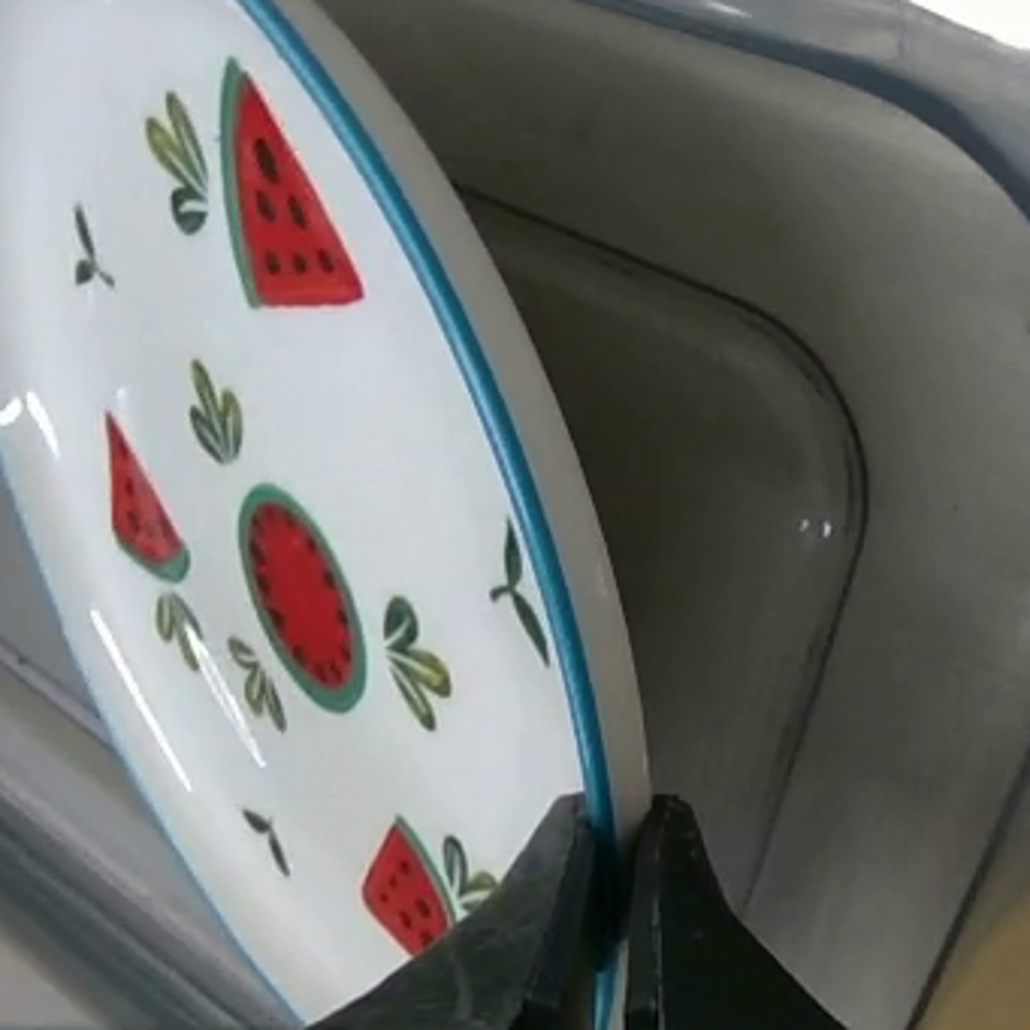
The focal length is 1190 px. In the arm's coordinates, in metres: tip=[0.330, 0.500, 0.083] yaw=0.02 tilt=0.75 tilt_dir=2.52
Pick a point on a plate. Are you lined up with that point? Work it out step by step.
Plate: at (249, 536)
Spot straight below the gripper: (850, 667)
Offset right in the picture ≈ -0.104 m
Offset up in the picture ≈ 0.011 m
Picture right, in the arm's axes = (cos(yaw), sin(yaw)) = (cos(0.02), sin(0.02)) = (1.000, 0.020)
Picture up, in the arm's axes = (-sin(yaw), cos(yaw)) = (-0.020, 1.000)
Move = offset right × picture right + offset up × picture up = -0.104 × (1.000, 0.020) + 0.011 × (-0.020, 1.000) = (-0.104, 0.009) m
Goal = tip + move = (0.330, 0.500) + (-0.104, 0.009) = (0.226, 0.509) m
Length of the move = √((-0.104)² + 0.009²) = 0.104 m
Lined up (within 0.02 m)? 0.104 ≥ 0.02, so no
